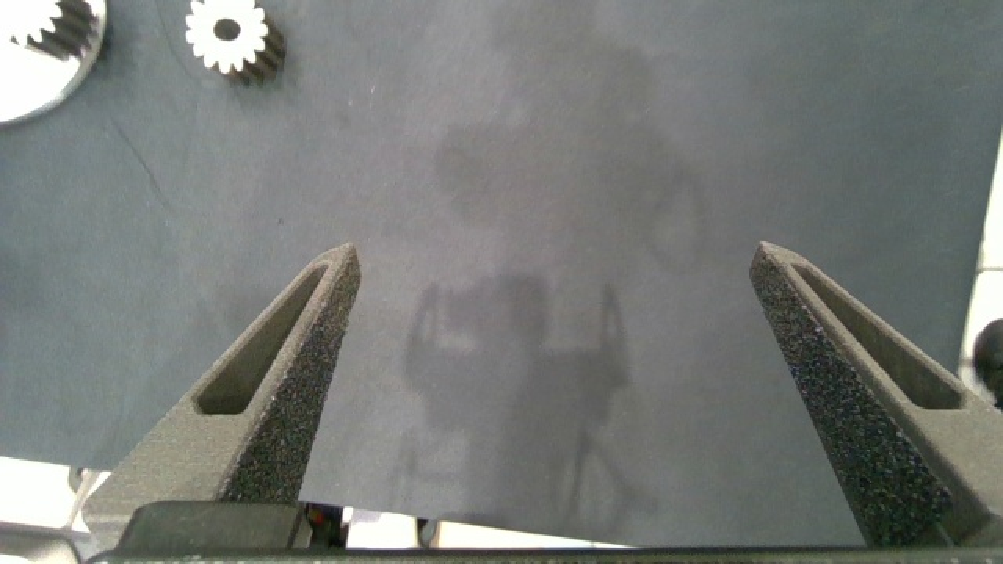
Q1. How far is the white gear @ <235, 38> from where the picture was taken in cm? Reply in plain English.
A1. Somewhere near 28.0 cm.

